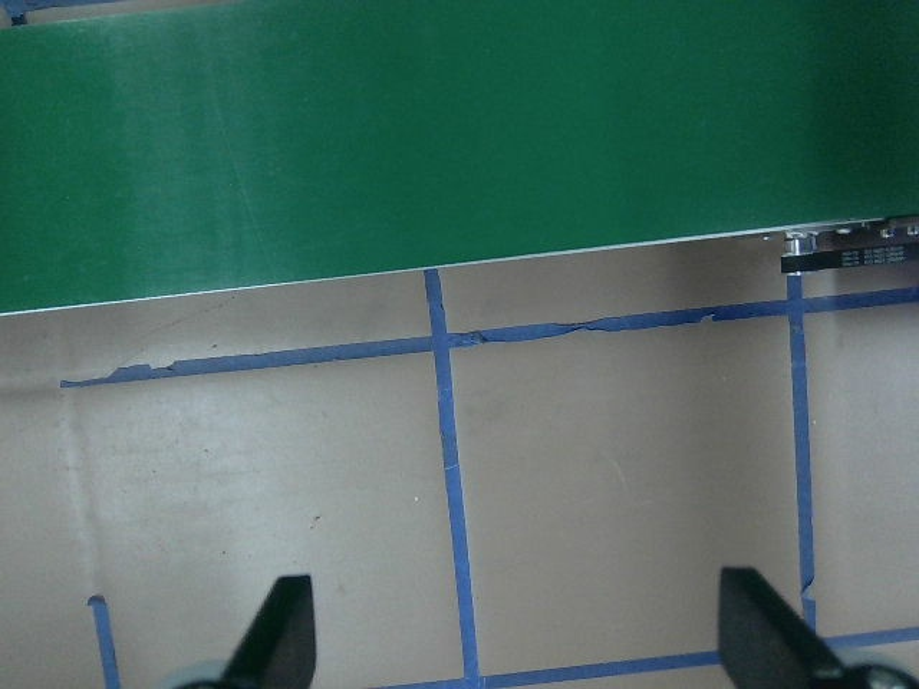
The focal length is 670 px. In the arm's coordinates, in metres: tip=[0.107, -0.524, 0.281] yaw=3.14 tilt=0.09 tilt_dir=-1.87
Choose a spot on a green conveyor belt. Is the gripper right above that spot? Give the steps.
Green conveyor belt: at (256, 142)
Where the gripper would land: (471, 419)
Gap right in the picture ≈ -0.114 m
Gap up in the picture ≈ 0.164 m
Picture right, in the arm's axes = (cos(yaw), sin(yaw)) = (cos(3.14), sin(3.14)) = (-1.000, 0.002)
Picture up, in the arm's axes = (-sin(yaw), cos(yaw)) = (-0.002, -1.000)
Move = gap right * picture right + gap up * picture up = -0.114 * (-1.000, 0.002) + 0.164 * (-0.002, -1.000) = (0.114, -0.164) m
New position = tip + move = (0.107, -0.524) + (0.114, -0.164) = (0.221, -0.688) m
Distance to move = sqrt(0.114^2 + (-0.164)^2) = 0.200 m
Lined up (within 0.02 m)? 0.200 >= 0.02, so no
